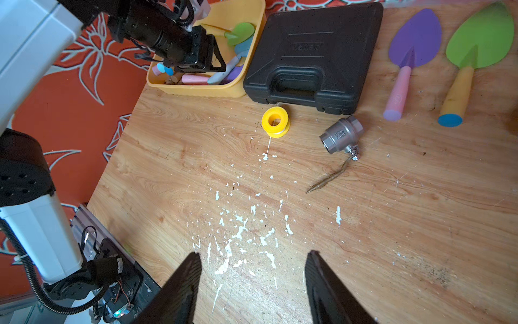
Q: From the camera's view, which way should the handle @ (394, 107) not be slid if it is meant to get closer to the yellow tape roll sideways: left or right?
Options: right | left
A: right
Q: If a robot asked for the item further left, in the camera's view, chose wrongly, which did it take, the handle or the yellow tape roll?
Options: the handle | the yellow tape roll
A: the handle
